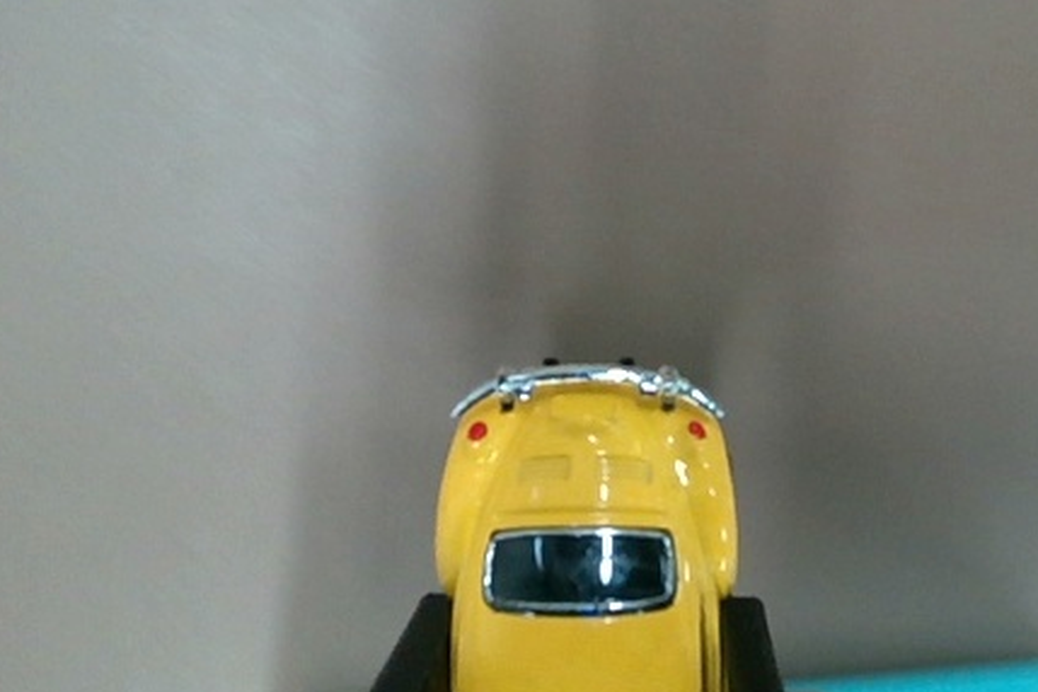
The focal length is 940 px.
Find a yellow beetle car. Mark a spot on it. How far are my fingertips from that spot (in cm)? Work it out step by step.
Where the fingertips would meet: at (589, 648), depth: about 16.4 cm
Yellow beetle car: at (584, 511), depth: about 13.2 cm
Forward = object depth - fingertip depth = 13.2 - 16.4 = -3.2 cm
Right of the fingertips: about 0.1 cm
Down from the fingertips: about -3.1 cm
Total distance = sqrt(forward^2 + right^2 + down^2) = sqrt((-3.2)^2 + 0.1^2 + (-3.1)^2) = 4.5 cm
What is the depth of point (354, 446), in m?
0.27
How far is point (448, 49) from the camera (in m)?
0.25
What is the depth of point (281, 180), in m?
0.25
